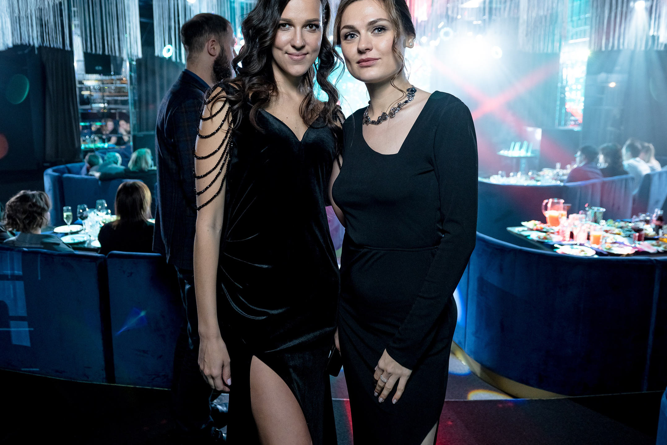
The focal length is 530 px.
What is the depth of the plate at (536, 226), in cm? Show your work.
Endpoints: (521, 222), (555, 229)
Actual size ≈ 25.2 cm
Size in the image = √((555 − 521)² + (229 − 222)²) = 35 px
Distance from the camera = focal length × actual size ÷ size in the image = 530 × 25.2 ÷ 35 = 381.6 cm
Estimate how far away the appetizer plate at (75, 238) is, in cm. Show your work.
Endpoints: (61, 240), (89, 237)
Actual size ≈ 19.4 cm
Size in the image = √((89 − 61)² + (240 − 237)²) = 28 px
Distance from the camera = focal length × actual size ÷ size in the image = 530 × 19.4 ÷ 28 = 367.2 cm
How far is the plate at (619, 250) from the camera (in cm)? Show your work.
Endpoints: (604, 246), (634, 252)
Actual size ≈ 19.1 cm
Size in the image = √((634 − 604)² + (252 − 246)²) = 31 px
Distance from the camera = focal length × actual size ÷ size in the image = 530 × 19.1 ÷ 31 = 326.5 cm
